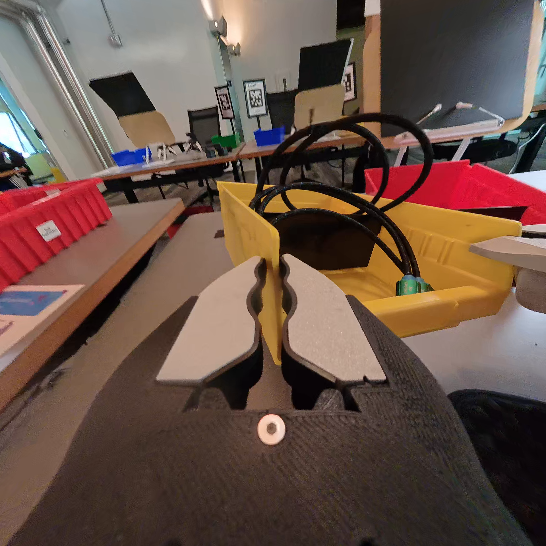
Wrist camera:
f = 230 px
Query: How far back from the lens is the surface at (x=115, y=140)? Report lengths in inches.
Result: Its depth is about 164.3 in.
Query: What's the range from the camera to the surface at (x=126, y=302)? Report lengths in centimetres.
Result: I'd estimate 41.4 cm.
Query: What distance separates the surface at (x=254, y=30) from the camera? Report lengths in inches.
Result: About 186.9 in from the camera.
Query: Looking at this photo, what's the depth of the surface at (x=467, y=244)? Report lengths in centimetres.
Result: 21.2 cm or so.
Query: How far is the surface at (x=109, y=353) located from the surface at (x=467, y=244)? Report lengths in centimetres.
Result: They're about 44.8 cm apart.
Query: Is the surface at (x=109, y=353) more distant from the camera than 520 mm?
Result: Nope
